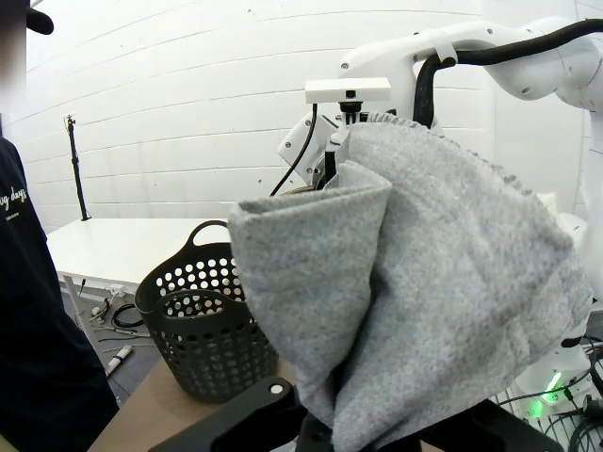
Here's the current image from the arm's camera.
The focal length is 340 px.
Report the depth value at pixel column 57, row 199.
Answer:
85.6 inches
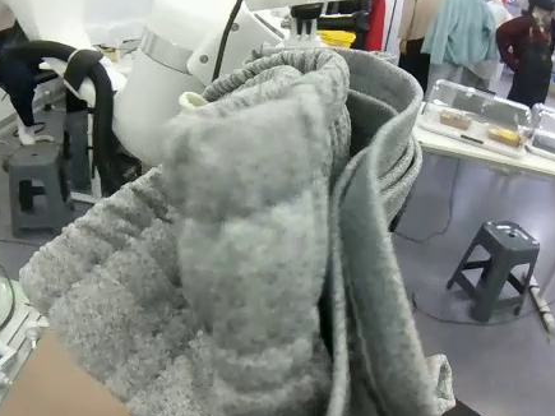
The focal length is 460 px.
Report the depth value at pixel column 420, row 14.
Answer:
147.0 inches
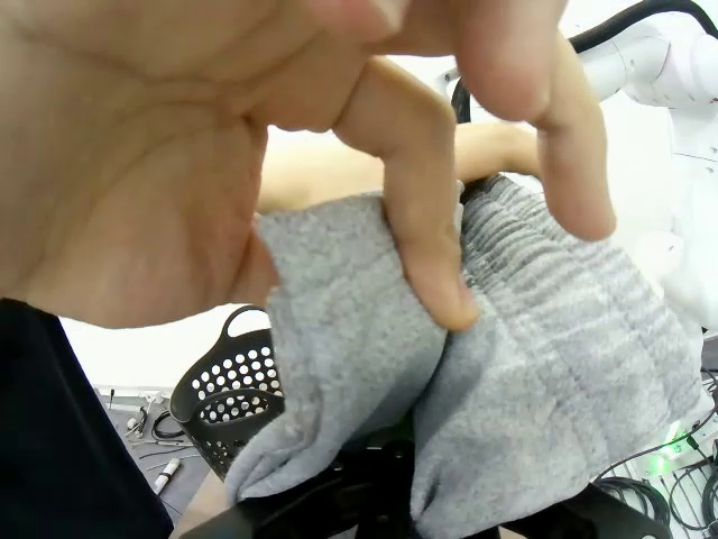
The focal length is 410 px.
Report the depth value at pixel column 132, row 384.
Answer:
39.9 inches
